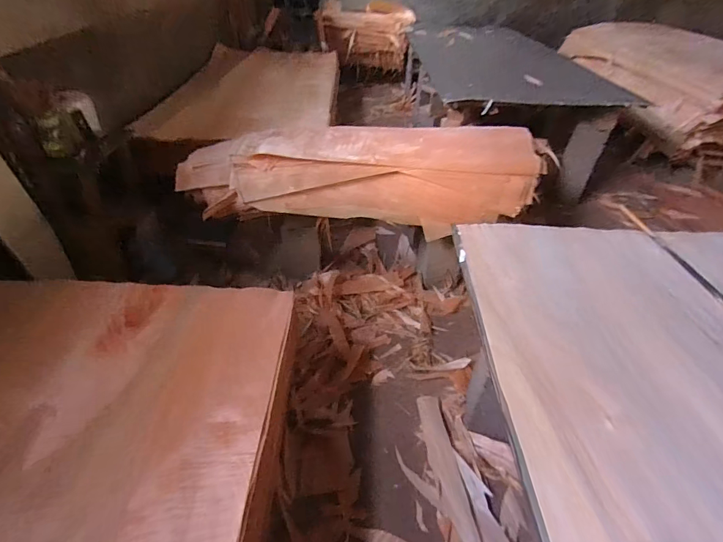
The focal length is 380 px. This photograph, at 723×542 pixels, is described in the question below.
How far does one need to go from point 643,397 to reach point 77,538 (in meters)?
1.256

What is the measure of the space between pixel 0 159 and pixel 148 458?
1712 mm

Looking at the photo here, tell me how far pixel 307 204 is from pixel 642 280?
4.397 feet

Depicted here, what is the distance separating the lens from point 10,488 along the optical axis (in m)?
0.986

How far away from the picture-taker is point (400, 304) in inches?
82.64

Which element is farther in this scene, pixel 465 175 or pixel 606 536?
pixel 465 175

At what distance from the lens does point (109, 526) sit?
2.845ft

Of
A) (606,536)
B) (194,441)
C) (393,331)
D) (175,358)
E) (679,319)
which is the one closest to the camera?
(606,536)

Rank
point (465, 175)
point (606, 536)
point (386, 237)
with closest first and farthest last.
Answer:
point (606, 536) → point (465, 175) → point (386, 237)

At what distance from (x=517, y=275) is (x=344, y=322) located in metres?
1.132

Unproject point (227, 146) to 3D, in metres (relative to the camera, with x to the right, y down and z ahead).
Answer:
(-0.672, -0.625, 1.916)

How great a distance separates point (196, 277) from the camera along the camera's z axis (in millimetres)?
2352

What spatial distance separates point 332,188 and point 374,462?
1.195 m

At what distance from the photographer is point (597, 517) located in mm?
600

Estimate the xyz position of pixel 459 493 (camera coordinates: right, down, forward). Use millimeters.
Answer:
(351, 795, 1363)

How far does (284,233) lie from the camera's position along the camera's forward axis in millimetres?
1951

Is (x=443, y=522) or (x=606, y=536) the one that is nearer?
(x=606, y=536)

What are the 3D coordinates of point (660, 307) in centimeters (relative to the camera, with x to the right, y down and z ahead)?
(73.3, 8.9, 93.5)

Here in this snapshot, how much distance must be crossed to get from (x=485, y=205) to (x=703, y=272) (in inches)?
35.50

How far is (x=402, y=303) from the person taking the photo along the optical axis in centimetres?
210.4

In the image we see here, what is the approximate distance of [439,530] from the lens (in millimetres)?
1298

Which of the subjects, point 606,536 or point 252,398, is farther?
point 252,398

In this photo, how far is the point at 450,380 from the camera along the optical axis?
1744 mm
